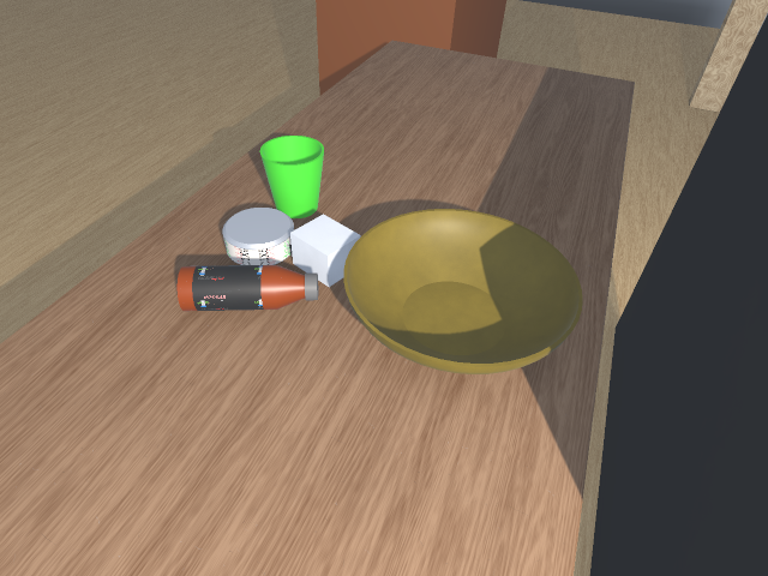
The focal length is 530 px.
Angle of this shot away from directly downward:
48°
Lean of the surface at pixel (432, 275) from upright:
61°
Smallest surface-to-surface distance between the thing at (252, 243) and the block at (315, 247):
0.009 m
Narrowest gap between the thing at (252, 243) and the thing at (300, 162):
0.025 m
